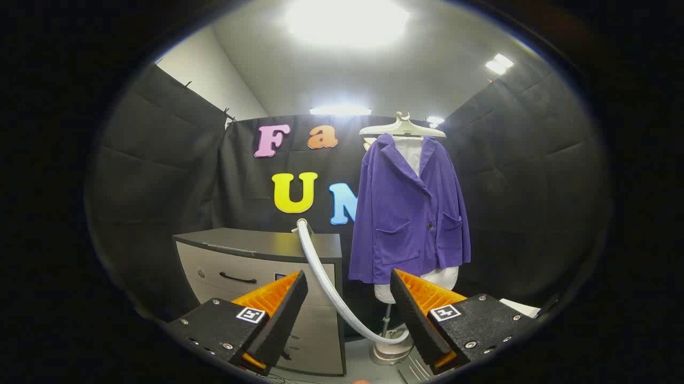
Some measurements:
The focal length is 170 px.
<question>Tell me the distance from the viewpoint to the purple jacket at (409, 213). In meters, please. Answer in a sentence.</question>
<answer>From the lens, the purple jacket at (409, 213) is about 0.569 m away.</answer>
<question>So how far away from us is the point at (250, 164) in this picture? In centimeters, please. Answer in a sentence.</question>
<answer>The estimated depth of the point at (250, 164) from the camera is 109.3 cm.</answer>
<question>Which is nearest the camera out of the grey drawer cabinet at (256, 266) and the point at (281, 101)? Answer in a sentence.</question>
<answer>When the grey drawer cabinet at (256, 266) and the point at (281, 101) are compared by distance to the camera, the closer is the grey drawer cabinet at (256, 266).</answer>
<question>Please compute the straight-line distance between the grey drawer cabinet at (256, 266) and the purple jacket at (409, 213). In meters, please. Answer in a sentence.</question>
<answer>The Euclidean distance from the grey drawer cabinet at (256, 266) to the purple jacket at (409, 213) measures 0.492 m.</answer>
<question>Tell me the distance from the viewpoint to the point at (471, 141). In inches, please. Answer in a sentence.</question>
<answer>The estimated depth of the point at (471, 141) from the camera is 37.7 in.</answer>
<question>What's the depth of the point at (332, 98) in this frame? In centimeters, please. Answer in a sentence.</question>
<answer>From where the picture was taken, the point at (332, 98) is about 261.1 cm away.</answer>
